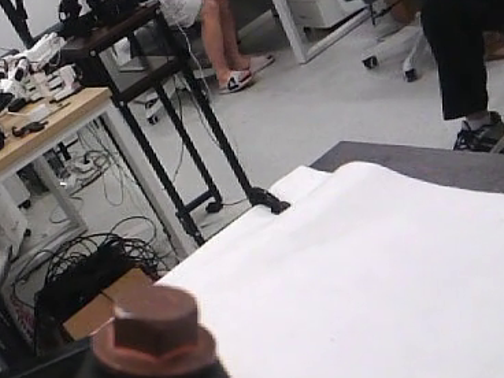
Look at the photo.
What would you say the width of the copper bolt at (155, 336) is? Round it.
Answer: 0.02 metres
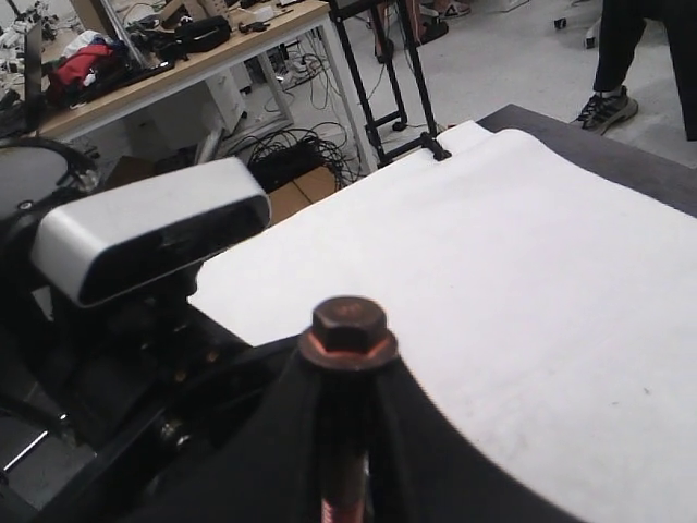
What would you say the width of the rusty-headed bolt at (350, 337) is? Round it.
Answer: 0.02 metres
